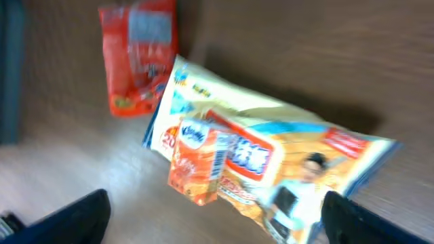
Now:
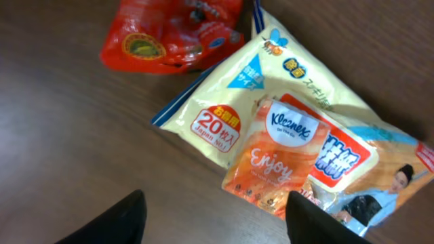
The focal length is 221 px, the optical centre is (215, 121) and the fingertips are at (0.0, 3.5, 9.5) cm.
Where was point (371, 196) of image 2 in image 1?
[285, 187]
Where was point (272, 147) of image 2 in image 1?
[185, 151]
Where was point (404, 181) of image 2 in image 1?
[317, 170]
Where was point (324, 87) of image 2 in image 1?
[230, 98]
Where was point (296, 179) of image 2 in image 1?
[199, 173]
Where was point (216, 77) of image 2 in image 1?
[161, 109]
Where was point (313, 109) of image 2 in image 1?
[222, 117]
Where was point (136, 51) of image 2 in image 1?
[119, 105]
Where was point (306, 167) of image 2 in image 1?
[206, 163]
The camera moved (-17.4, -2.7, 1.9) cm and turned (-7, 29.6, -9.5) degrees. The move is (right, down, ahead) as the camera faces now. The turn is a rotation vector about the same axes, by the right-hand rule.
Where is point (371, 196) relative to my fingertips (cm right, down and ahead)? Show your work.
Same point in image 1: (285, 187)
Lens distortion: small
Without the rotation = (285, 187) rotated by (7, -29.6, 9.5) degrees = (159, 158)
Disparity in x = 159 - 371 = -212 px
Pixels from centre = 159 - 215 = -56 px
Depth = (focal length · move right - pixels from centre · move ahead) / disparity = (221 · (-17.4) - (-56) · 1.9) / (-212) = (-3845.4 - (-106.4)) / (-212) = -3739 / (-212) = 17.6 cm
Right of the camera ≈ 12.6 cm
Down from the camera ≈ 6.1 cm
From the fingertips = (right, down, depth) - fingertips = (12.6, 6.1, 17.6) - (0.0, 3.5, 9.5) = (12.6, 2.6, 8.1) cm
Would the fingertips close on that exact spot? no
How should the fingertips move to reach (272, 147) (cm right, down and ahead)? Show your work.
Same point in image 1: (185, 151)
Lens distortion: small
Without the rotation = (185, 151) rotated by (7, -29.6, 9.5) degrees = (44, 109)
Disparity in x = 44 - 272 = -228 px
Pixels from centre = 44 - 215 = -171 px
Depth = (focal length · move right - pixels from centre · move ahead) / disparity = (221 · (-17.4) - (-171) · 1.9) / (-228) = (-3845.4 - (-324.9)) / (-228) = -3520.5 / (-228) = 15.4 cm
Right of the camera = (x - centre x) · depth / focal length = (272 - 215) · 15.4 / 221 = 4.0 cm
Down from the camera = (y - centre y) · depth / focal length = (147 - 121) · 15.4 / 221 = 1.8 cm
From the fingertips = (right, down, depth) - fingertips = (4.0, 1.8, 15.4) - (0.0, 3.5, 9.5) = (4.0, -1.7, 5.9) cm
Would the fingertips close on that exact spot? no
